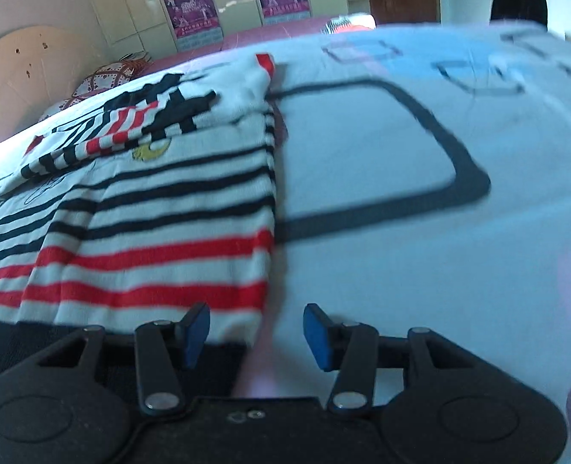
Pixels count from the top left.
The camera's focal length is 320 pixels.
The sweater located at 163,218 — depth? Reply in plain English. I'd say 23.6 centimeters.
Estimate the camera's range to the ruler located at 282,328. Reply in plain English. I don't see any ruler in this image.
